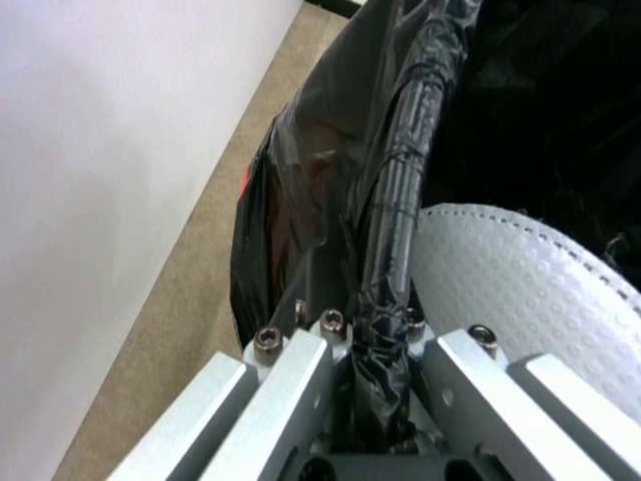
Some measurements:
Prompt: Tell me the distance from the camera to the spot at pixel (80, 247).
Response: 351 mm

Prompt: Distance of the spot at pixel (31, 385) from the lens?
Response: 326 mm

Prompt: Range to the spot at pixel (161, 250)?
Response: 534 mm

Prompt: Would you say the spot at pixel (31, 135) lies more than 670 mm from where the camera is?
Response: No

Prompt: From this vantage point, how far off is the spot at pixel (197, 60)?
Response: 523 mm

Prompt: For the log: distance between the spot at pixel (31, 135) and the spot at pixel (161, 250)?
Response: 277 mm

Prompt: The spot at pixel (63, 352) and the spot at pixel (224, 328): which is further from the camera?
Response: The spot at pixel (224, 328)

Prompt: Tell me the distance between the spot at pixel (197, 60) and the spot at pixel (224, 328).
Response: 333 mm

